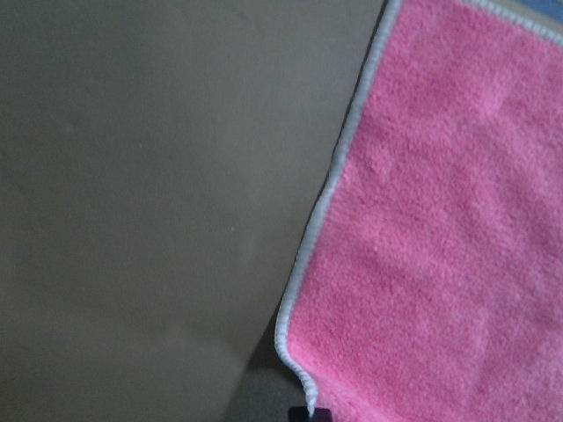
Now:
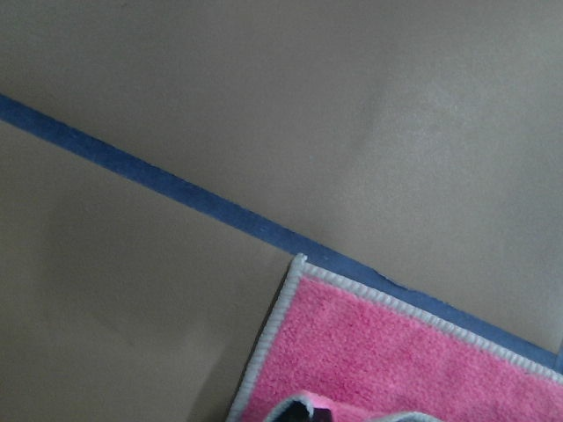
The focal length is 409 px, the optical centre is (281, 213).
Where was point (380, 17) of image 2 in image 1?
out of view
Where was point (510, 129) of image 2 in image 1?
out of view
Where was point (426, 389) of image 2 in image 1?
[530, 95]
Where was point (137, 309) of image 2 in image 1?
[259, 19]
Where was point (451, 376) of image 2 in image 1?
[553, 83]
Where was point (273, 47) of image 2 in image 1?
out of view
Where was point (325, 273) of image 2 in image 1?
out of view
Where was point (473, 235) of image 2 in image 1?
out of view
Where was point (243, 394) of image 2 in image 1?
[363, 97]
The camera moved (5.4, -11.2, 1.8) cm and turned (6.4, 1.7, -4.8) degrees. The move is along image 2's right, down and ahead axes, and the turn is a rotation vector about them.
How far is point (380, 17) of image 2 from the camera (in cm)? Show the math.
In image 1: out of view, so can't triangulate
Depth by eye ≈ 21.2 cm
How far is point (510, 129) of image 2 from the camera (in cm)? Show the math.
In image 1: out of view, so can't triangulate
Depth by eye ≈ 22.1 cm
